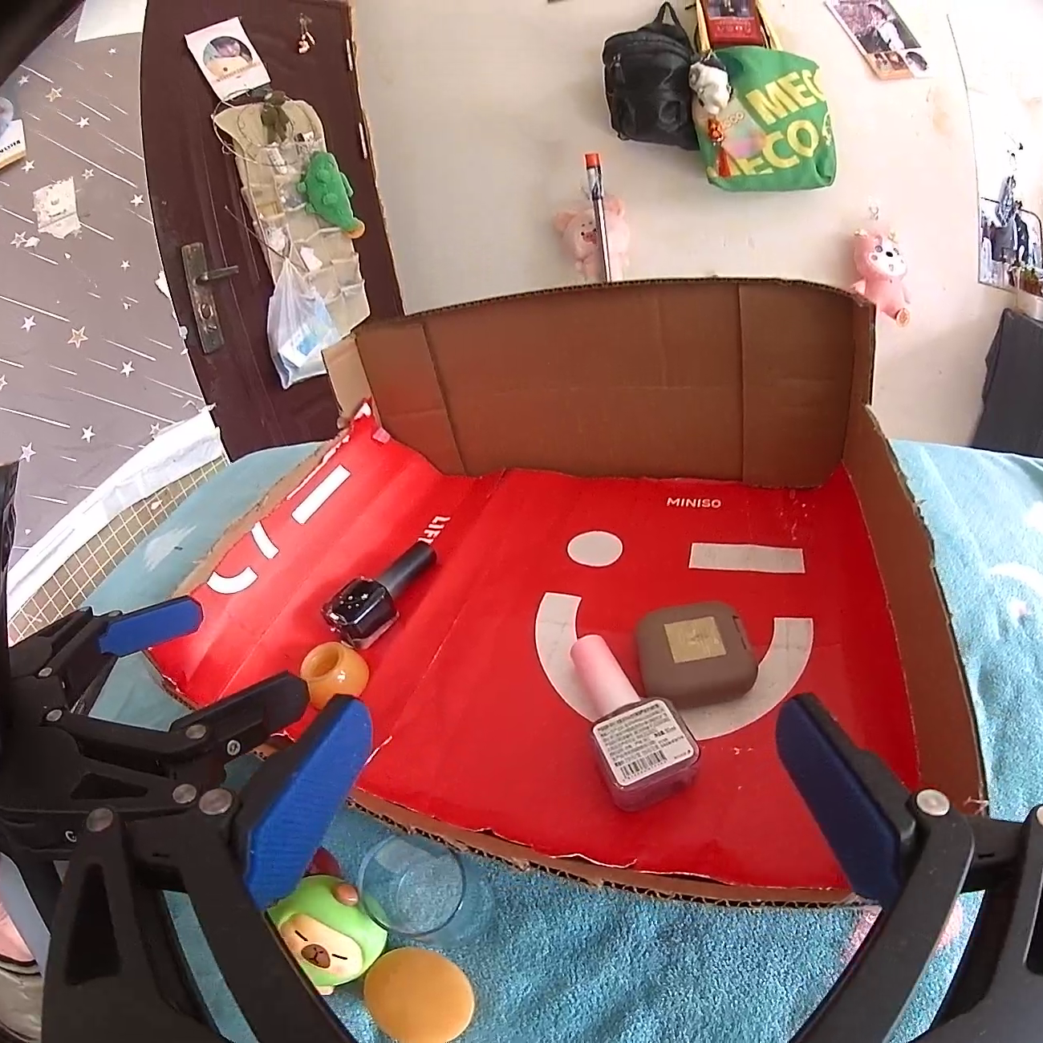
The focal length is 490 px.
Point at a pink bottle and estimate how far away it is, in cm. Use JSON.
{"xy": [648, 751], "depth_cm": 16.3}
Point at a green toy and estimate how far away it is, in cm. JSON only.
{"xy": [327, 189], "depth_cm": 85.3}
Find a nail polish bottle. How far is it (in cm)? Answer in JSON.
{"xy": [363, 610], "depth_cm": 24.6}
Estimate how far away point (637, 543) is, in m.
0.289
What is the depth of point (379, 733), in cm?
20.2
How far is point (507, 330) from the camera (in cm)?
29.7
